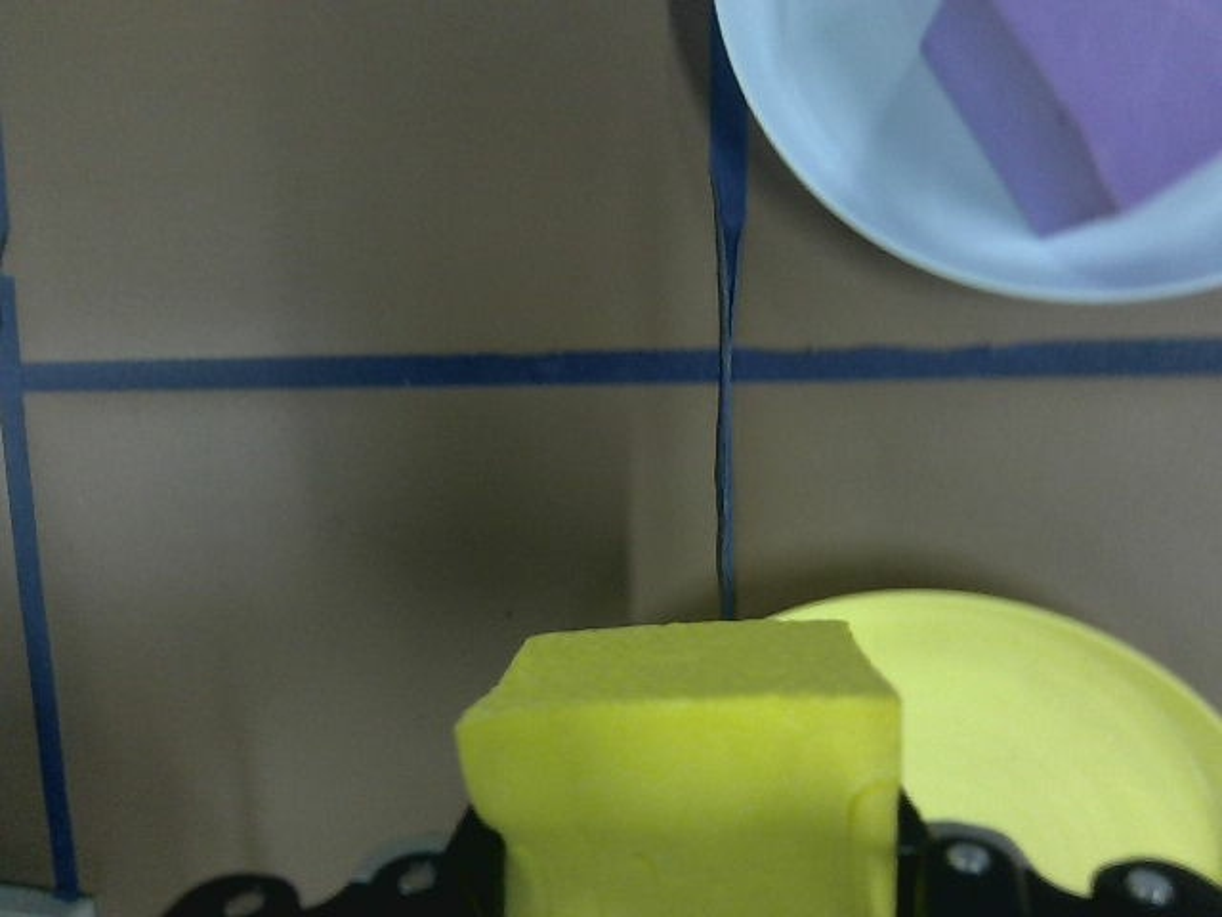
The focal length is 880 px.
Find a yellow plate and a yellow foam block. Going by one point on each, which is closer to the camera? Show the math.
Yellow plate: at (1051, 736), depth ~ 24.4 cm
Yellow foam block: at (673, 768), depth ~ 13.1 cm
Depths: 13.1 < 24.4
Closer to the camera: yellow foam block
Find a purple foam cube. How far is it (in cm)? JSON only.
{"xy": [1089, 100], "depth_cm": 22.2}
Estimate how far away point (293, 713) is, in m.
0.29
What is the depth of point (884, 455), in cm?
24.6
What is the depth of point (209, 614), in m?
0.30
